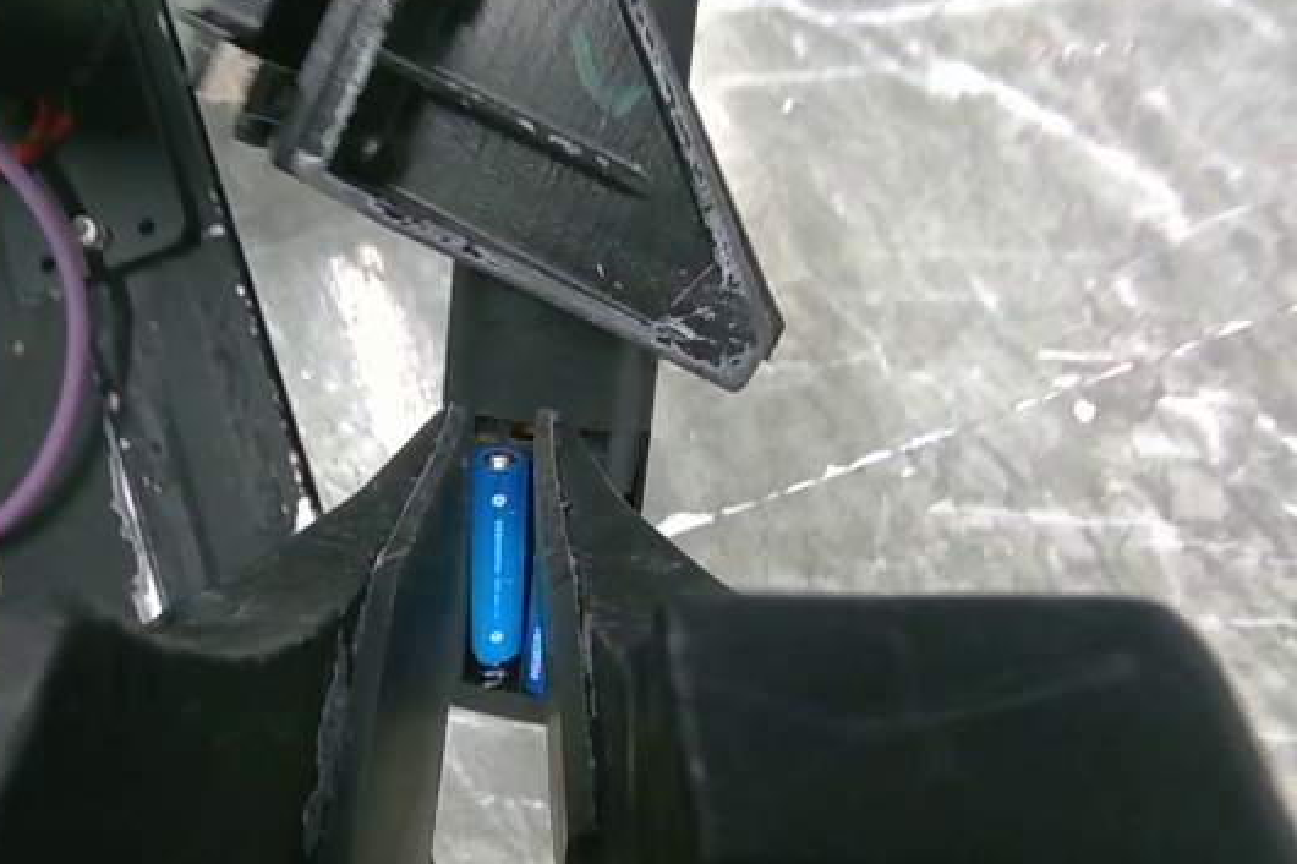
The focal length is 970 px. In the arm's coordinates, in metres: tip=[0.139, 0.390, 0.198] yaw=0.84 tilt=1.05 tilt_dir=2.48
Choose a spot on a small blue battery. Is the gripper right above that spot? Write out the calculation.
Small blue battery: at (495, 591)
Going straight down, the gripper lands at: (587, 459)
Gap right in the image ≈ -0.003 m
Gap up in the image ≈ -0.025 m
Image right, in the arm's axes = (cos(yaw), sin(yaw)) = (cos(0.84), sin(0.84)) = (0.667, 0.745)
Image up, in the arm's axes = (-sin(yaw), cos(yaw)) = (-0.745, 0.667)
Move = gap right × image right + gap up × image up = -0.003 × (0.667, 0.745) + (-0.025) × (-0.745, 0.667) = (0.017, -0.019) m
Target = tip + move = (0.139, 0.390) + (0.017, -0.019) = (0.156, 0.371) m
Distance to move = √(0.017² + (-0.019)²) = 0.025 m
Lined up (within 0.02 m)? 0.025 ≥ 0.02, so no
